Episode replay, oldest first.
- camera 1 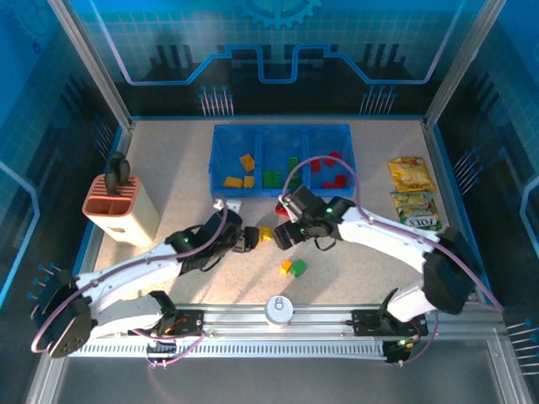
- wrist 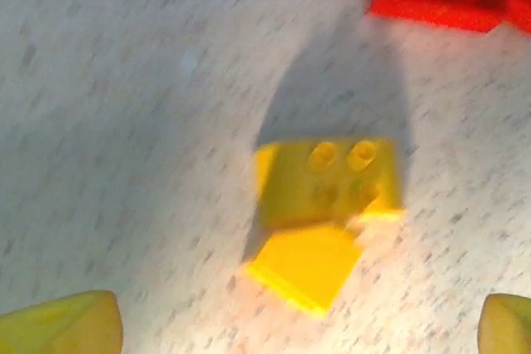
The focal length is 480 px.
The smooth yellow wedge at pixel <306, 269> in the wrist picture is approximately 3 cm in width.
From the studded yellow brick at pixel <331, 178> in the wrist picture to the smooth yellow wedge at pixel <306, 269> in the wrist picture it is 4 cm.
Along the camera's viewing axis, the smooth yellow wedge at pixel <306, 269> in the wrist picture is 17 cm out.
